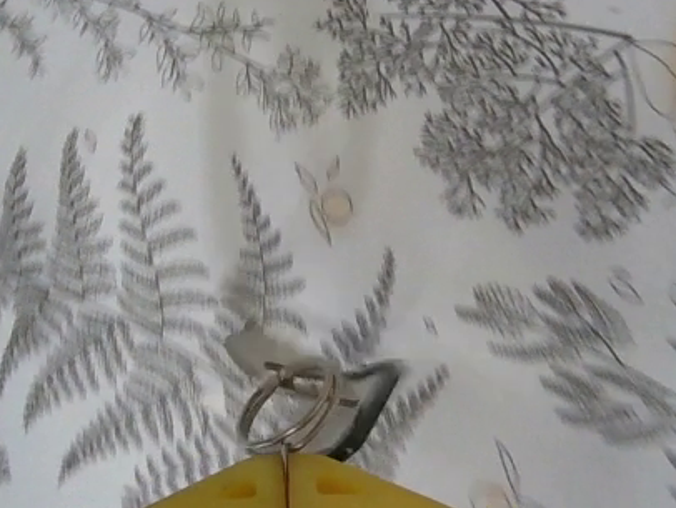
(1) How far does the point at (335, 318) lie from the point of view of this shot in inches? A rough figure will do.
Solution: 6 in
(2) 4 in — is the key near (357, 393) closer than that to the camera? Yes or no?
Solution: no
(3) Estimate the distance from the camera to the point at (403, 332). In inches, please. A rough figure will do.
Solution: 6 in
(4) What's the 3D distance the point at (580, 185) to the point at (403, 332) in inches? A rough figure will do.
Solution: 2 in
(5) What is the depth value of the point at (580, 185) in inches? A rough figure will do.
Solution: 5 in
